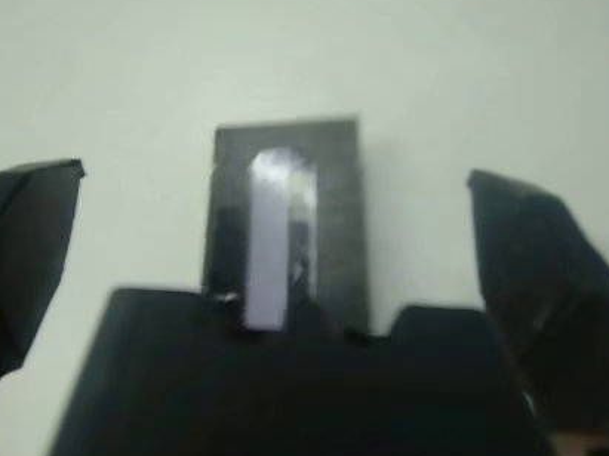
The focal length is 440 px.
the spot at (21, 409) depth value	16 cm
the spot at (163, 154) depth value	19 cm
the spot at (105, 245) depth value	17 cm
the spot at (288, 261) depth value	13 cm
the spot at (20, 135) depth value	20 cm
